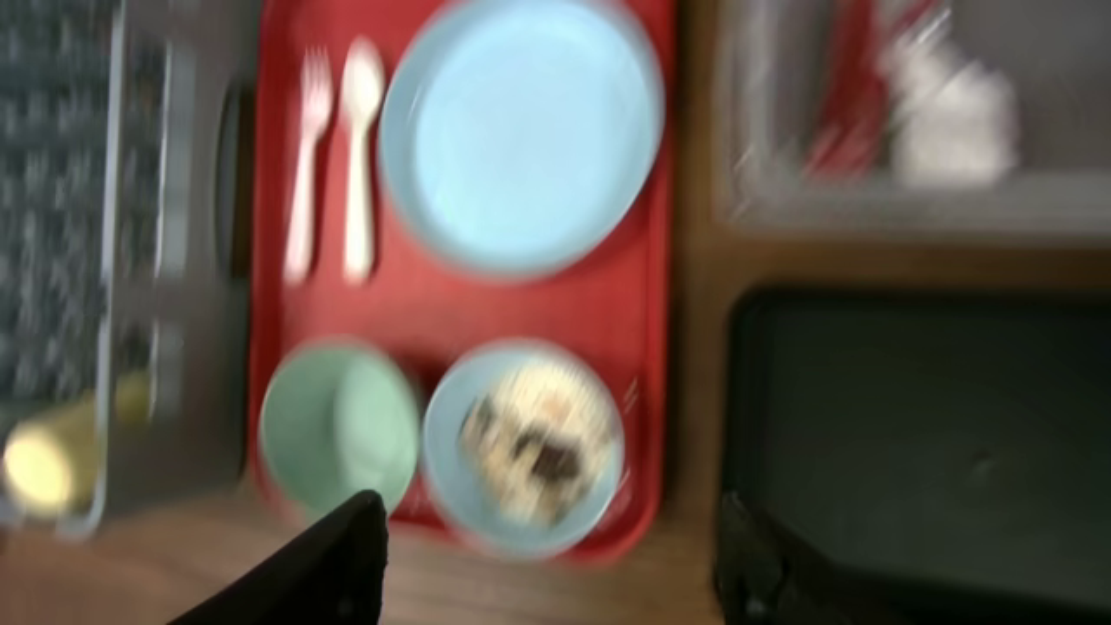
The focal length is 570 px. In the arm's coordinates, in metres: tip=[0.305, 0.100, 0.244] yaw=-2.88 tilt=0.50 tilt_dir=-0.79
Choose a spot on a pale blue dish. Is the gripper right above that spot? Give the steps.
Pale blue dish: at (523, 127)
Spot straight below the gripper: (660, 372)
Error right in the picture ≈ -0.089 m
Error up in the picture ≈ 0.153 m
Picture right, in the arm's axes = (cos(yaw), sin(yaw)) = (cos(-2.88), sin(-2.88)) = (-0.966, -0.259)
Picture up, in the arm's axes = (-sin(yaw), cos(yaw)) = (0.259, -0.966)
Move = error right × picture right + error up × picture up = -0.089 × (-0.966, -0.259) + 0.153 × (0.259, -0.966) = (0.126, -0.125) m
New position = tip + move = (0.305, 0.100) + (0.126, -0.125) = (0.431, -0.025) m
Length of the move = √(0.126² + (-0.125)²) = 0.177 m
Lined up (within 0.02 m)? 0.177 ≥ 0.02, so no
